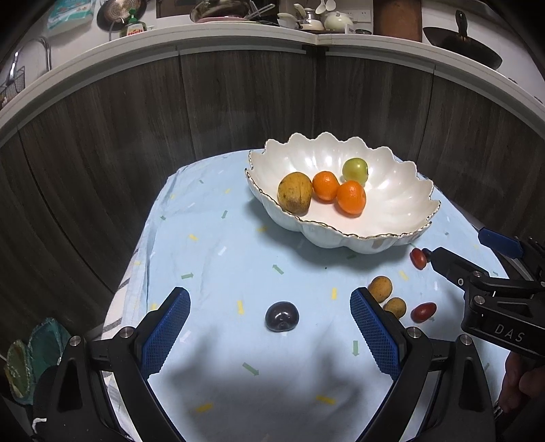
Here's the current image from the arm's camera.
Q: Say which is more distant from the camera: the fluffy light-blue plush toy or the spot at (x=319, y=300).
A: There isn't a fluffy light-blue plush toy in this view.
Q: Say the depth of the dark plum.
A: The depth at the dark plum is 16.7 cm.
